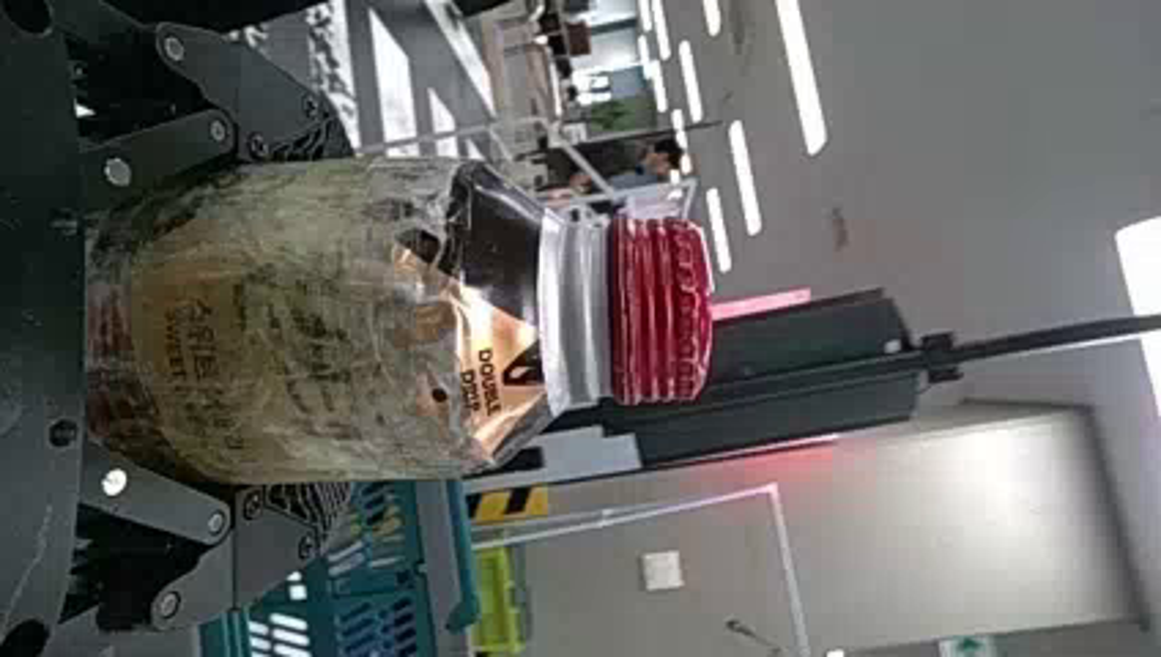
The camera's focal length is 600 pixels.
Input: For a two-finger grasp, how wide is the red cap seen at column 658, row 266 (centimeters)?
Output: 2.0 cm, roughly.
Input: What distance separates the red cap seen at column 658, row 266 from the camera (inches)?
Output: I'd estimate 4.8 in.
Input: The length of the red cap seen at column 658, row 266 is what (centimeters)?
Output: It's 3.8 cm long.
